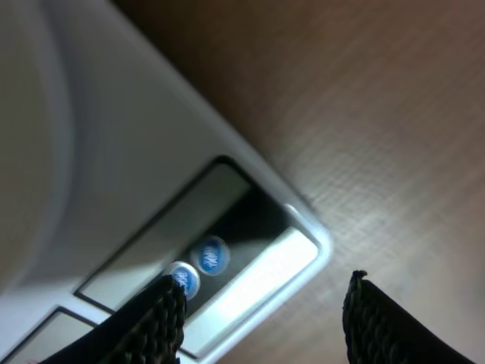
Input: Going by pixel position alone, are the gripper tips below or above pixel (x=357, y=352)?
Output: above
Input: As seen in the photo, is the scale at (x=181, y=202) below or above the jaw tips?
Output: above
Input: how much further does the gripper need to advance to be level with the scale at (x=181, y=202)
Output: 0.018 metres
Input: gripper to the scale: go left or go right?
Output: left
